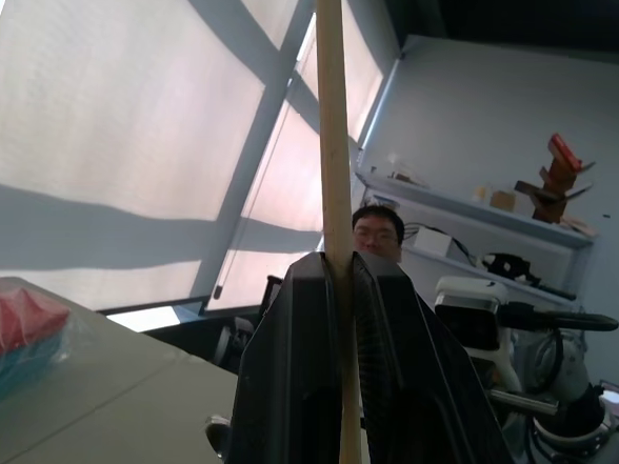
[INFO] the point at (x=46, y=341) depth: 474 millimeters
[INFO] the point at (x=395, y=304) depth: 72 millimeters
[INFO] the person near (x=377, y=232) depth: 1317 millimeters
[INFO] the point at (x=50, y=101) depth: 926 millimeters
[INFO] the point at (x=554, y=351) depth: 370 millimeters
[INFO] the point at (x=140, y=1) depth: 1048 millimeters
